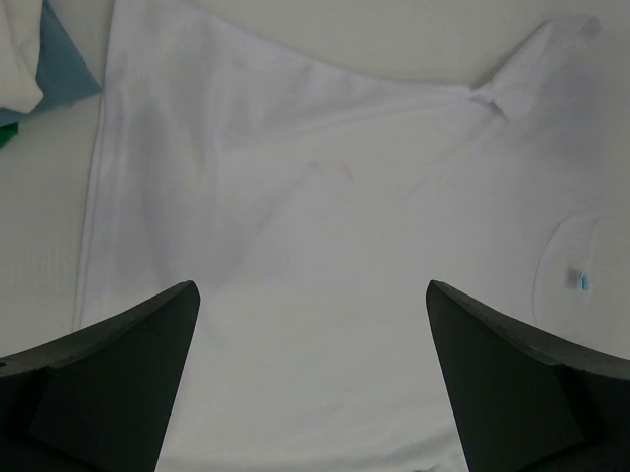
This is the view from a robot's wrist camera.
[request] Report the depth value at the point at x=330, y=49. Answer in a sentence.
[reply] The point at x=330, y=49 is at a depth of 37.6 centimeters.
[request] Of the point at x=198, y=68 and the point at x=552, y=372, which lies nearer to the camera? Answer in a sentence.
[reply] Between the point at x=198, y=68 and the point at x=552, y=372, the one more in the foreground is the point at x=552, y=372.
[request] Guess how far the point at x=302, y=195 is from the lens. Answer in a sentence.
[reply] From the viewpoint of this photo, the point at x=302, y=195 is 37.4 centimeters away.
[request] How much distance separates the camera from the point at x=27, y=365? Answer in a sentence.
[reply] The point at x=27, y=365 sits 7.2 centimeters from the camera.
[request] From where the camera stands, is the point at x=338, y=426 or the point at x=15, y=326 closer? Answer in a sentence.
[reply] When the point at x=338, y=426 and the point at x=15, y=326 are compared by distance to the camera, the closer is the point at x=15, y=326.
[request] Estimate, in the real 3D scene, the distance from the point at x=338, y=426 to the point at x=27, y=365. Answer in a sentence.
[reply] The point at x=338, y=426 and the point at x=27, y=365 sit about 37.6 centimeters from each other.
